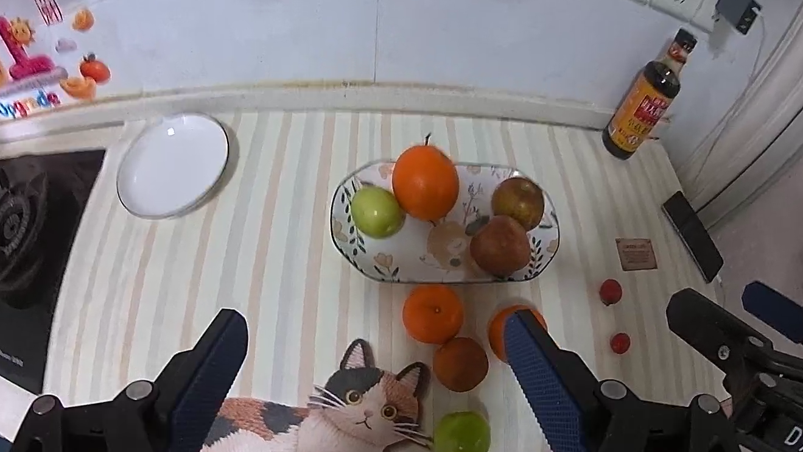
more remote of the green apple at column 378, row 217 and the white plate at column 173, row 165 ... white plate
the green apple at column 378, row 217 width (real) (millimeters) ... 51
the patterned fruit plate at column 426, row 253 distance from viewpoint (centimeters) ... 42.5
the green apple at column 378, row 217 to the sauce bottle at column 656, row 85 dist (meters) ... 0.432
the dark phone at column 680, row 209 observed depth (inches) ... 18.4
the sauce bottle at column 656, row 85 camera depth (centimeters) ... 39.2
